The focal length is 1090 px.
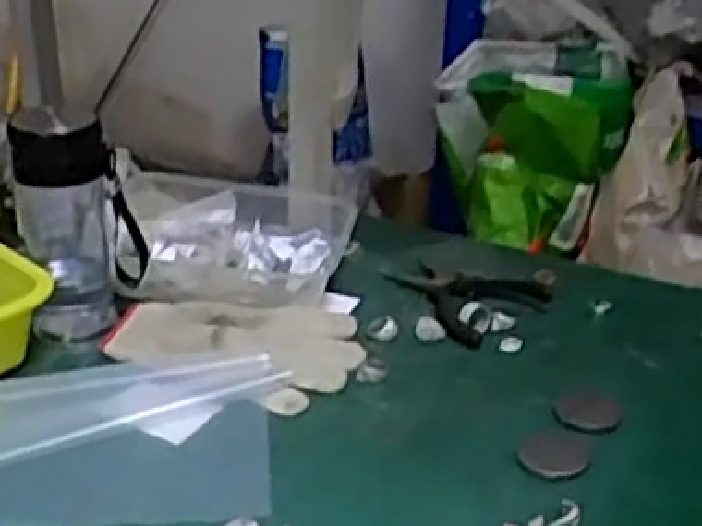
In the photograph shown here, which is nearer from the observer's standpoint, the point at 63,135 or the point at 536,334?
the point at 63,135

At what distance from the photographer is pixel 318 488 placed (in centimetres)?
71.5

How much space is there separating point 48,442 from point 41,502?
0.211 feet

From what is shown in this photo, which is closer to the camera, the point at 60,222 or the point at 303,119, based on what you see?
the point at 60,222

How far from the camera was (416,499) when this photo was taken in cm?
71.4

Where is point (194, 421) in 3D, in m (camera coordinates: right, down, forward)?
(-0.113, 0.115, 0.792)

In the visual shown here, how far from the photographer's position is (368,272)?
101.9cm

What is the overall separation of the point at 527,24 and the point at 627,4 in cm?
19.9

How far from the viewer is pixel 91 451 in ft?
2.51

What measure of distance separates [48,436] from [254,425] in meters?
0.14

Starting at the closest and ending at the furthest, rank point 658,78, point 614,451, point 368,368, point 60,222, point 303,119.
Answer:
point 614,451, point 368,368, point 60,222, point 303,119, point 658,78

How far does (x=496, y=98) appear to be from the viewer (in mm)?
1942

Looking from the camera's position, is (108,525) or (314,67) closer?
(108,525)

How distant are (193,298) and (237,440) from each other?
21.6cm

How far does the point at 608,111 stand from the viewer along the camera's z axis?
191.1 centimetres

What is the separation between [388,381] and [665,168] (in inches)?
45.85

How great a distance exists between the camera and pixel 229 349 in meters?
0.86

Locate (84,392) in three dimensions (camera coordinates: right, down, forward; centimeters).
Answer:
(-20.1, 9.7, 82.5)

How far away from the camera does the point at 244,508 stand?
698 millimetres

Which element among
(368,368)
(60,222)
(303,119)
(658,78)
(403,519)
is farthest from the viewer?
(658,78)

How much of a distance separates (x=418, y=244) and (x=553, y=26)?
4.182ft

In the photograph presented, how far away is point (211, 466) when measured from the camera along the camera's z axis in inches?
29.03

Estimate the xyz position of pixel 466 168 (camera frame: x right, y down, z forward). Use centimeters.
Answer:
(22.6, -18.4, 212.7)
